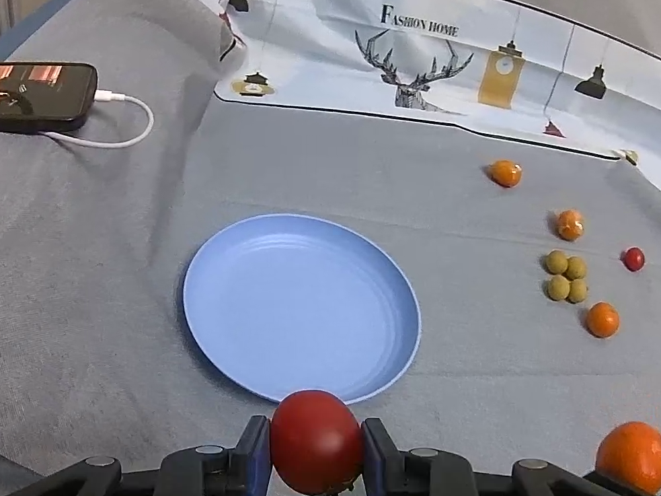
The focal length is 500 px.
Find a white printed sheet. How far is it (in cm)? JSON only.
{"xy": [421, 54], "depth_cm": 69.3}
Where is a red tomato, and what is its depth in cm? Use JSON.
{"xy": [317, 442], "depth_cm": 12.7}
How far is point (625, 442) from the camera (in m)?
0.180
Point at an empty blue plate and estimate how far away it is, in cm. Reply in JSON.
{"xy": [300, 303], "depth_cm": 42.9}
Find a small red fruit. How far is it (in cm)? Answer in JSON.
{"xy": [633, 259], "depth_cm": 57.9}
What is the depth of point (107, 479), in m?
0.086
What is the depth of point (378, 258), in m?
0.460
